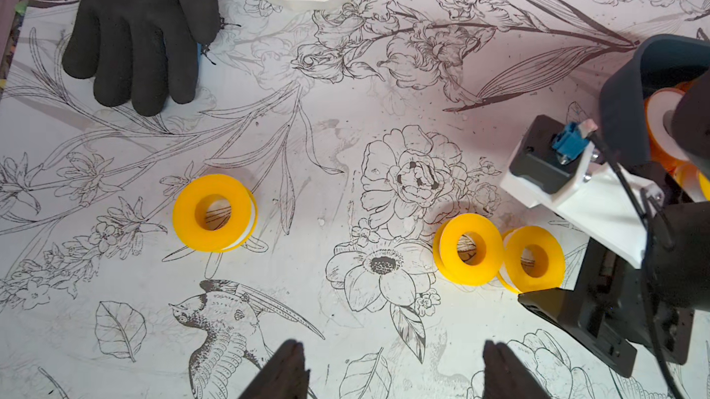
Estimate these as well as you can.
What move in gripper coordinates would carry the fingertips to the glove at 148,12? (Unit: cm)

left by 22.1, up by 7.0 and forward by 26.4

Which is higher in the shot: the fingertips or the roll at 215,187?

The roll at 215,187

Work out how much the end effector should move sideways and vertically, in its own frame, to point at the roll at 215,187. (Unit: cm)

left by 14.9 and down by 4.8

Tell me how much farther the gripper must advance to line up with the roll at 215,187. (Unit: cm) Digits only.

17.8

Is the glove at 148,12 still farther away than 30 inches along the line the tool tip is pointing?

No

